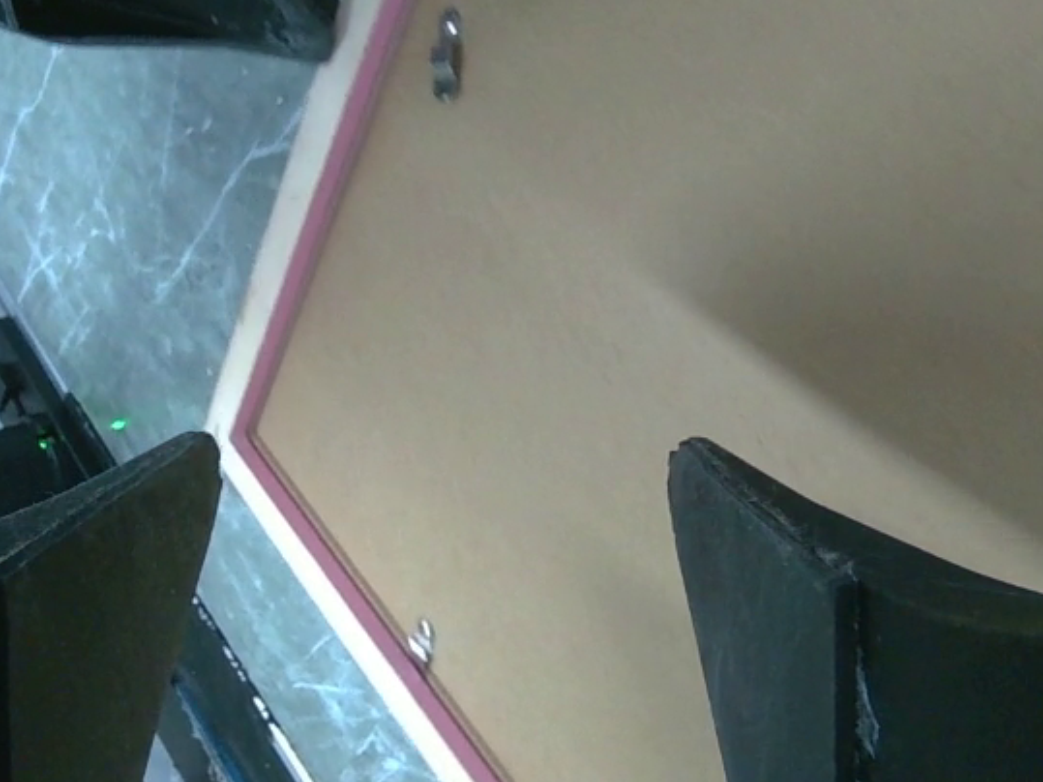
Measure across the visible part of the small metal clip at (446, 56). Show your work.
Physical span ~ 2.3 cm
Edges: (446, 10), (446, 101)
Apparent span = 101 - 10 = 91 px
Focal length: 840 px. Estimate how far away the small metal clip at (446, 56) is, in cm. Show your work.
Depth = focal length * physical span / apparent span = 840 * 2.3 / 91 = 21.2 cm
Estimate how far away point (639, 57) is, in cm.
18.6
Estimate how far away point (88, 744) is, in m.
0.10
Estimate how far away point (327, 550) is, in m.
0.31
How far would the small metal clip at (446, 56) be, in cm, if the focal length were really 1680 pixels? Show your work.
Depth = focal length * physical span / apparent span = 1680 * 2.3 / 91 = 42.5 cm
